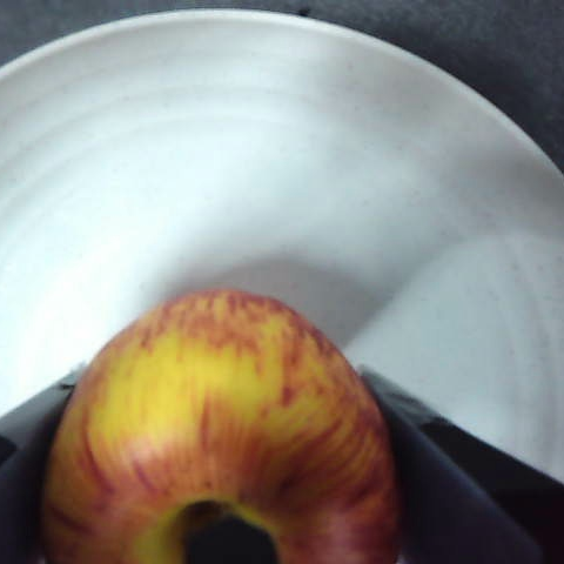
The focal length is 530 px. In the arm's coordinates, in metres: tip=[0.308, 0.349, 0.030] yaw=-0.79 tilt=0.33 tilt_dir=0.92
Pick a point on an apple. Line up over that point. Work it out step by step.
Apple: at (220, 471)
Going straight down, the gripper lands at: (222, 382)
Gap right in the picture ≈ 0.001 m
Gap up in the picture ≈ 0.000 m
Picture right, in the arm's axes = (cos(yaw), sin(yaw)) = (cos(-0.79), sin(-0.79)) = (0.704, -0.710)
Picture up, in the arm's axes = (-sin(yaw), cos(yaw)) = (0.710, 0.704)
Move = gap right × picture right + gap up × picture up = 0.001 × (0.704, -0.710) + 0.000 × (0.710, 0.704) = (0.001, -0.001) m
New position = tip + move = (0.308, 0.349) + (0.001, -0.001) = (0.309, 0.348) m
Distance to move = √(0.001² + (-0.001)²) = 0.001 m
Lined up to begin with (within 0.02 m)? 0.001 < 0.02, so yes
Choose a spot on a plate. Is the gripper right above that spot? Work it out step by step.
Plate: at (74, 176)
Going straight down, the gripper lands at: (222, 382)
Gap right in the picture ≈ -0.038 m
Gap up in the picture ≈ 0.051 m
Picture right, in the arm's axes = (cos(yaw), sin(yaw)) = (cos(-0.79), sin(-0.79)) = (0.704, -0.710)
Picture up, in the arm's axes = (-sin(yaw), cos(yaw)) = (0.710, 0.704)
Move = gap right × picture right + gap up × picture up = -0.038 × (0.704, -0.710) + 0.051 × (0.710, 0.704) = (0.009, 0.063) m
New position = tip + move = (0.308, 0.349) + (0.009, 0.063) = (0.317, 0.412) m
Distance to move = √(0.009² + 0.063²) = 0.064 m
Lined up (within 0.02 m)? 0.064 ≥ 0.02, so no
